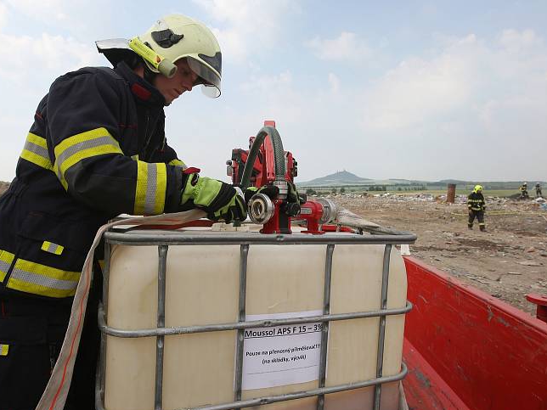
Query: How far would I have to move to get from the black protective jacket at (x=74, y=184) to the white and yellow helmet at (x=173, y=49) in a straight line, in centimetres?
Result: approx. 54.3cm
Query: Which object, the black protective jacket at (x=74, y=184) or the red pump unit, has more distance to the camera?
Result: the red pump unit
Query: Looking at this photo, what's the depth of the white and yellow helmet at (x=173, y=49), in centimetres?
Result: approx. 134.3cm
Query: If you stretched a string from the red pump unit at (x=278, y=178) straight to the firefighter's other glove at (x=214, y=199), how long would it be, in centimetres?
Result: approx. 24.8cm
